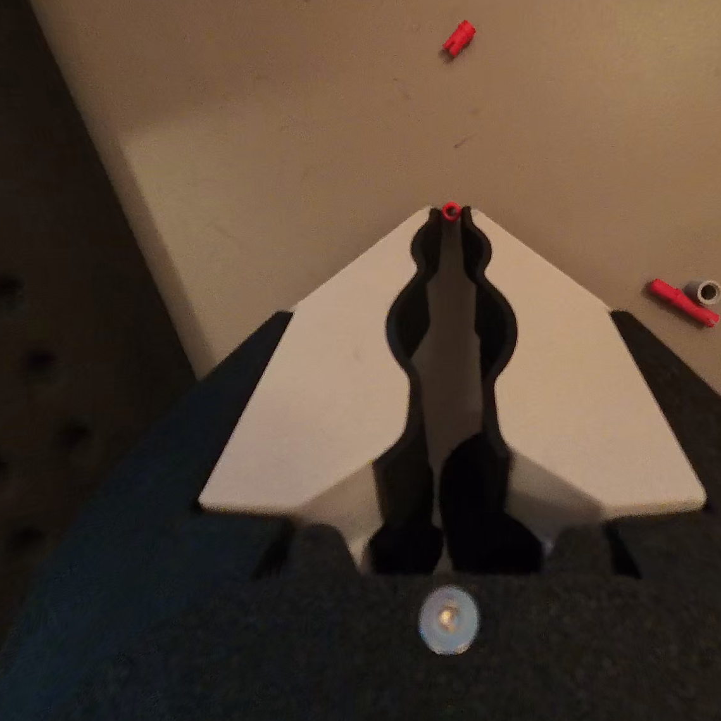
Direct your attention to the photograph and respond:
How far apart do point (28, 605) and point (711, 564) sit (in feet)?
0.244

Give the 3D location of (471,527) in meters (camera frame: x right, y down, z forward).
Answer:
(0.038, 0.051, 0.170)

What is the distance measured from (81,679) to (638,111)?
16.7cm

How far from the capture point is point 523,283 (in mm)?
98

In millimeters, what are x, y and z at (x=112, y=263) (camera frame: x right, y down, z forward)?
(-66, -29, 155)

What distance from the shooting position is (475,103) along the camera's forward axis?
0.140 m

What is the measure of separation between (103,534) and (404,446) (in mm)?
37

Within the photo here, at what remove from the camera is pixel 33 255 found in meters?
0.150

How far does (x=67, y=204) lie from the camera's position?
15.0cm

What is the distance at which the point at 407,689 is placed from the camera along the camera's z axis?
0.167 feet

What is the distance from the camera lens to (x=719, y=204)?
134mm

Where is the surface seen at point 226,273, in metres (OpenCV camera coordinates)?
(-0.039, -0.028, 0.164)

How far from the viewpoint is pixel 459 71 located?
138 millimetres

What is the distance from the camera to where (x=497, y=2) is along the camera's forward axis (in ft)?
0.430

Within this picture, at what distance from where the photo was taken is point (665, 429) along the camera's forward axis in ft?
0.226
